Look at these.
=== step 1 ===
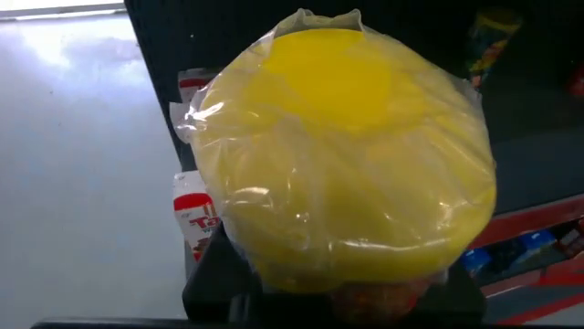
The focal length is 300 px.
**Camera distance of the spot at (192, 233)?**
Maybe 32.4 cm.

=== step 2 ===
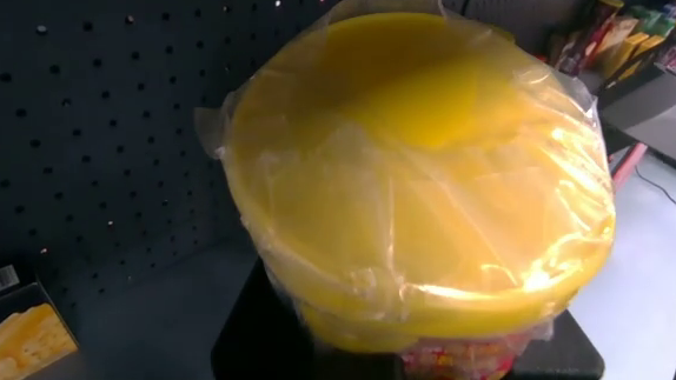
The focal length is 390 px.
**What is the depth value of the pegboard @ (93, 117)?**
Maybe 28.1 cm.

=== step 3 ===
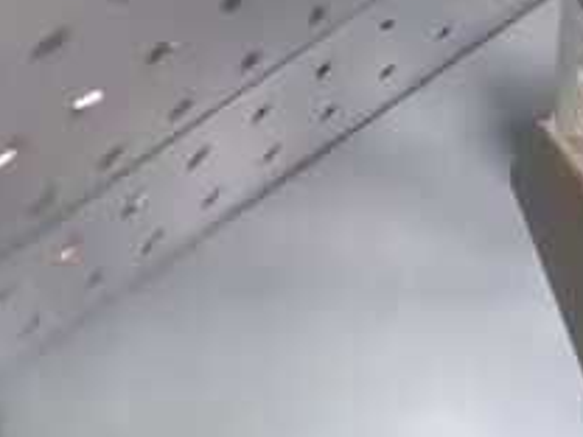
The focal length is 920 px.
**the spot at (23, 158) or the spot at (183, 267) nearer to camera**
The spot at (23, 158) is closest.

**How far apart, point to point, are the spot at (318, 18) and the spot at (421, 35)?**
It comes to 5.4 cm.

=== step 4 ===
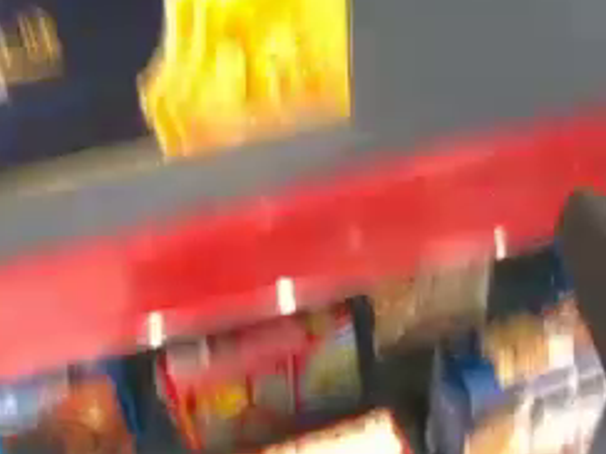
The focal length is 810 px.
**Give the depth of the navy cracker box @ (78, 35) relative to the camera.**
Close to 24.3 cm.

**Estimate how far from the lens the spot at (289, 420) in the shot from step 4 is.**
64.0 cm from the camera.

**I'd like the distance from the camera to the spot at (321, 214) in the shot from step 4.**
Approximately 28.4 cm.

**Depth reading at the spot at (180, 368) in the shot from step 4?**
The spot at (180, 368) in the shot from step 4 sits about 59.6 cm away.

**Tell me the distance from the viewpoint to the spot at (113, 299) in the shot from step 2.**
Somewhere near 39.0 cm.

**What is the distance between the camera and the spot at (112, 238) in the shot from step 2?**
It's roughly 35.4 cm from the lens.

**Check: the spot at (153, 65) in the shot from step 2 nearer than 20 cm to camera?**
nope

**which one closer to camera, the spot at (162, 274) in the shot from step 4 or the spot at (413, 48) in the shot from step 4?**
Closer: the spot at (162, 274) in the shot from step 4

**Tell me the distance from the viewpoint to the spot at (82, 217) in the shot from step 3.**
Depth: 27.4 cm.

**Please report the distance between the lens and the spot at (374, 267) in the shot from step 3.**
It's about 31.3 cm away.

